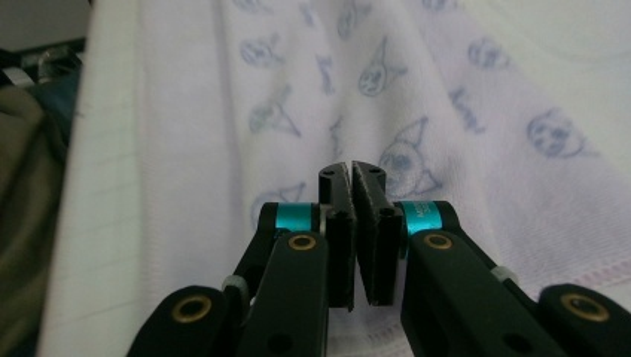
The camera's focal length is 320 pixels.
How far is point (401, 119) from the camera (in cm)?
15.3
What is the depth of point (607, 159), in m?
0.142
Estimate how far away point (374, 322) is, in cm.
9.5
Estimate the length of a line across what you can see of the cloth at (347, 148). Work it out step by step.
Actual size ~ 21.6 cm
Endpoints: (142, 157), (587, 138)
Size in the image = sqrt((587 - 142)**2 + (157 - 138)**2) = 445 px
